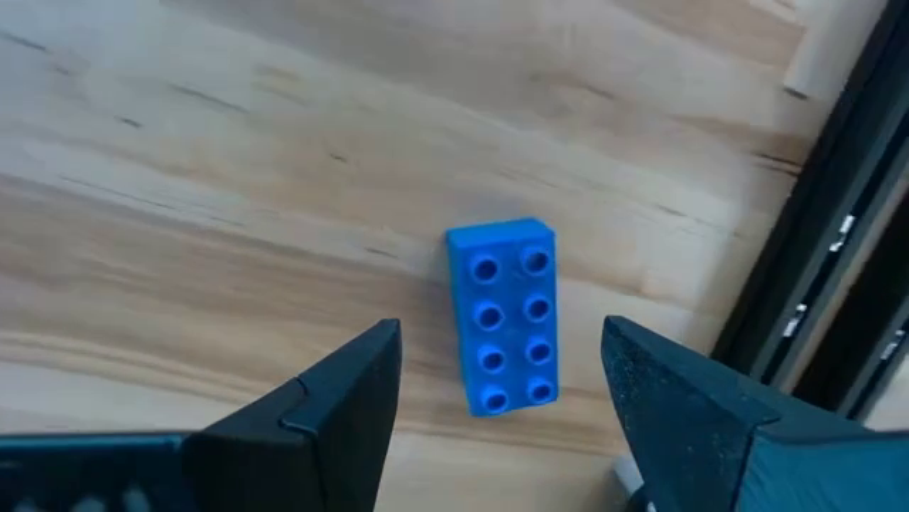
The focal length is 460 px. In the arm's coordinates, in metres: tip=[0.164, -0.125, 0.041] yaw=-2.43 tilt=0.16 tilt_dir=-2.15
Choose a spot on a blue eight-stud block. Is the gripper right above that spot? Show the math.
Blue eight-stud block: at (503, 315)
Going straight down, the gripper lands at: (479, 279)
Error right in the picture ~ 0.008 m
Error up in the picture ~ -0.012 m
Picture right, in the arm's axes = (cos(yaw), sin(yaw)) = (cos(-2.43), sin(-2.43)) = (-0.757, -0.653)
Picture up, in the arm's axes = (-sin(yaw), cos(yaw)) = (0.653, -0.757)
Move = error right * picture right + error up * picture up = 0.008 * (-0.757, -0.653) + (-0.012) * (0.653, -0.757) = (-0.014, 0.004) m
Goal = tip + move = (0.164, -0.125) + (-0.014, 0.004) = (0.150, -0.121) m
Length of the move = sqrt((-0.014)**2 + 0.004**2) = 0.015 m
Lined up (within 0.02 m)? 0.015 < 0.02, so yes
